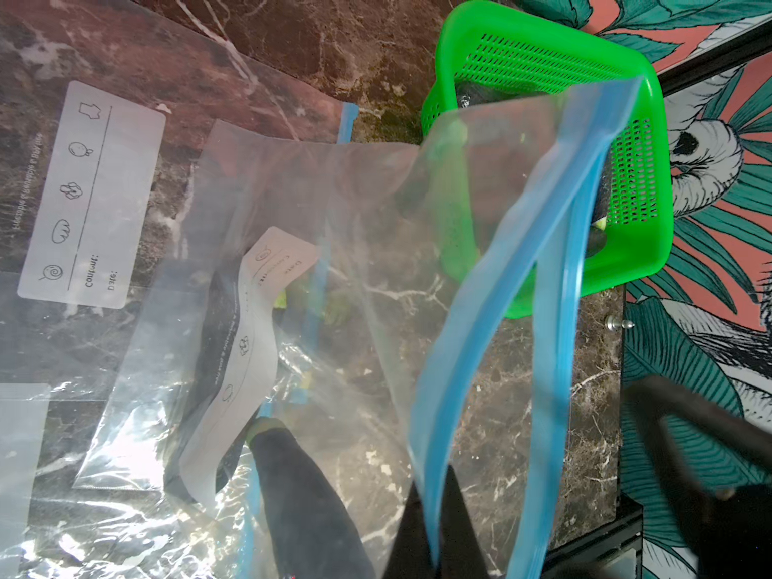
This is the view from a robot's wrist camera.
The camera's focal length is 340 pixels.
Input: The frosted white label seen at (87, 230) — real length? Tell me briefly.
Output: Around 13.9cm long.
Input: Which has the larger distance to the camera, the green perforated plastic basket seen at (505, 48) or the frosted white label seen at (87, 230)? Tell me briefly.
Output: The green perforated plastic basket, I'd say.
